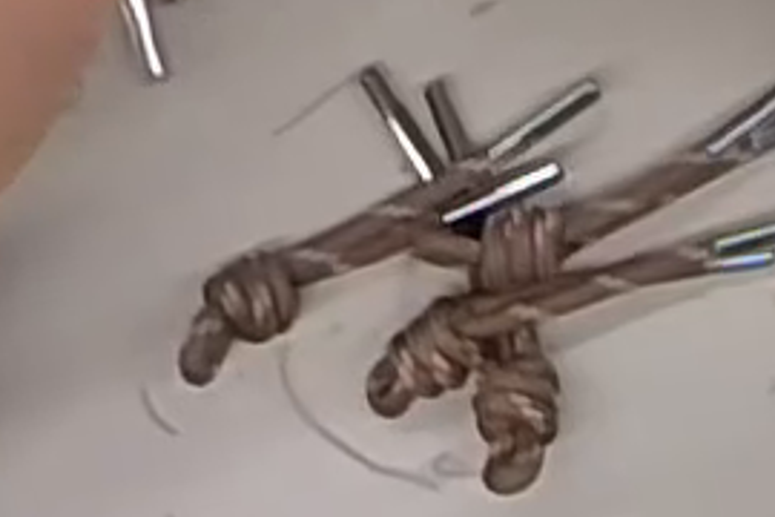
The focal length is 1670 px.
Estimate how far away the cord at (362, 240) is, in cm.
31.6
